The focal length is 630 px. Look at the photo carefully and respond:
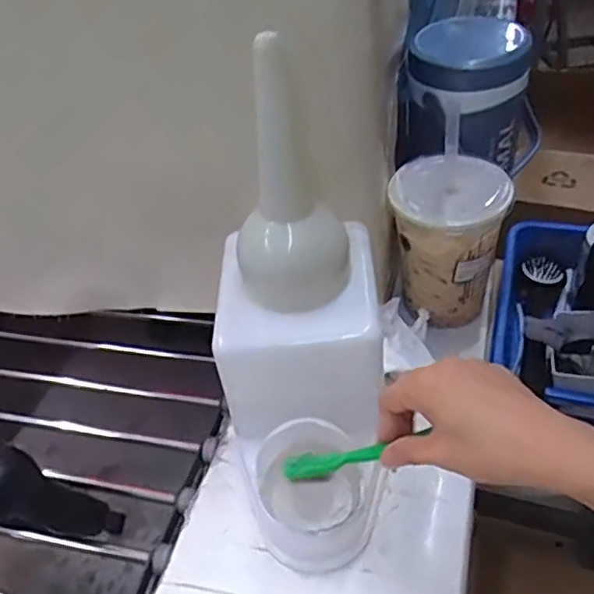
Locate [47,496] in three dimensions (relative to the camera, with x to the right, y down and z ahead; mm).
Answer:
(-219, 175, 549)

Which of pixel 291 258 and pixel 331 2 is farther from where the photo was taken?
pixel 291 258

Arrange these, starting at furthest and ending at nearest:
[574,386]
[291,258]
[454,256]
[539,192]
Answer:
[539,192] > [574,386] > [454,256] > [291,258]

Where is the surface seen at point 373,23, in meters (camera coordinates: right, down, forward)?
(0.056, -0.201, 0.460)

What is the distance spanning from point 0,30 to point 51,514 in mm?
487

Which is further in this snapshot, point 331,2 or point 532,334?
point 532,334

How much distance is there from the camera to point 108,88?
645 mm

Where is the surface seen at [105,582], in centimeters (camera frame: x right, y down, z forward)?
(-21.6, 32.2, 70.7)

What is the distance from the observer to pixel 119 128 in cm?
65.2

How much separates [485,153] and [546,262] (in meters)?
0.339

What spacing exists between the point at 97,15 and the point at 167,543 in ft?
1.703

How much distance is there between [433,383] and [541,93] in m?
1.024

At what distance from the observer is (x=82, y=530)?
0.570 meters

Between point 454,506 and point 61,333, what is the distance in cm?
55.2

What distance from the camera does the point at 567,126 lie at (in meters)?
1.272

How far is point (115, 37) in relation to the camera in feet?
2.090

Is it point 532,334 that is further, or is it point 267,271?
point 532,334

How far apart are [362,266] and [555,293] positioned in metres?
0.494

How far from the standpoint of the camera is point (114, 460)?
0.809 meters

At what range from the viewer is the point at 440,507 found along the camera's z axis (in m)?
0.522

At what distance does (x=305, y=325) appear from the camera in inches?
18.87

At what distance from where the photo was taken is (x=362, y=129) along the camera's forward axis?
1.710 feet

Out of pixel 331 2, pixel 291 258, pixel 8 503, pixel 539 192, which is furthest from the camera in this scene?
pixel 539 192
